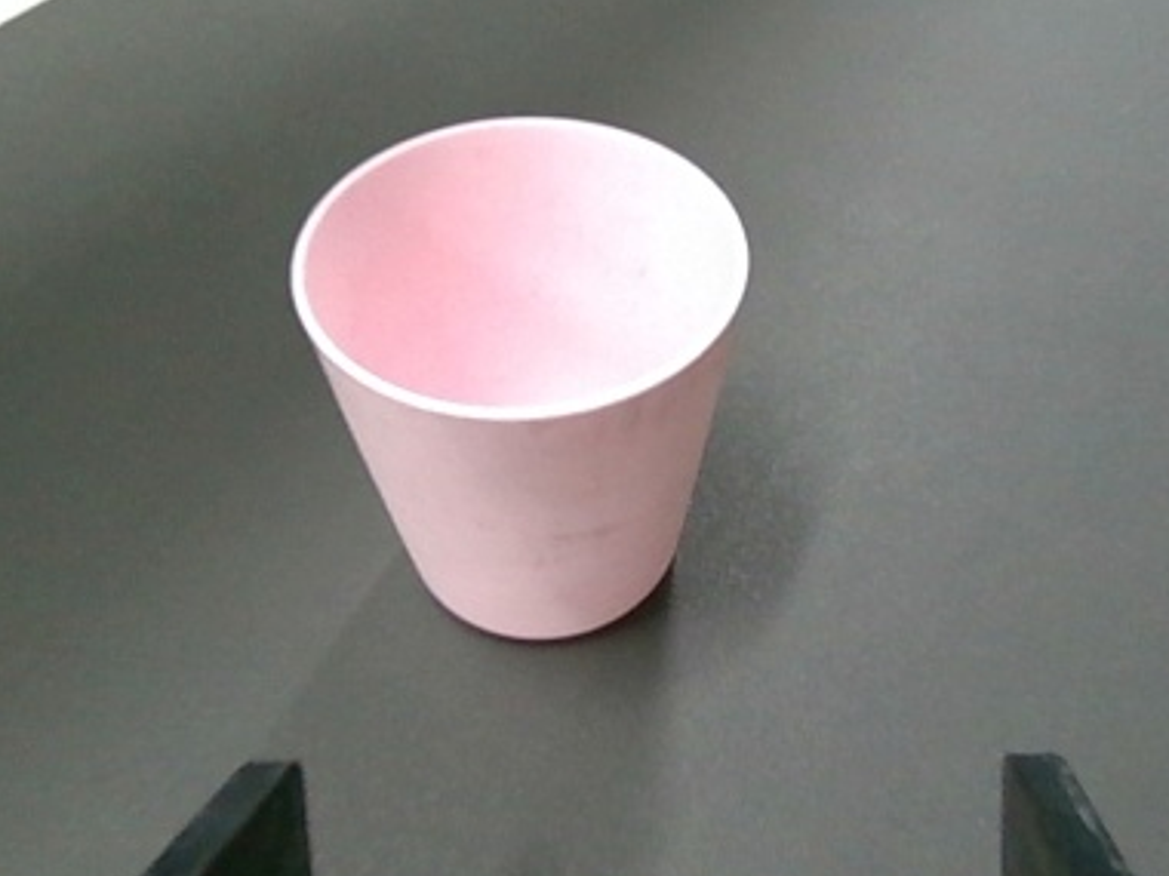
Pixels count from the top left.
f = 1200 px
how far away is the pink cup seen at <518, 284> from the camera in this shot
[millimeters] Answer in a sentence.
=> The pink cup seen at <518, 284> appears at a camera distance of 241 millimeters.
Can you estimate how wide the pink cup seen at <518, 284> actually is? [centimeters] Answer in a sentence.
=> The pink cup seen at <518, 284> is approximately 7.0 centimeters in width.
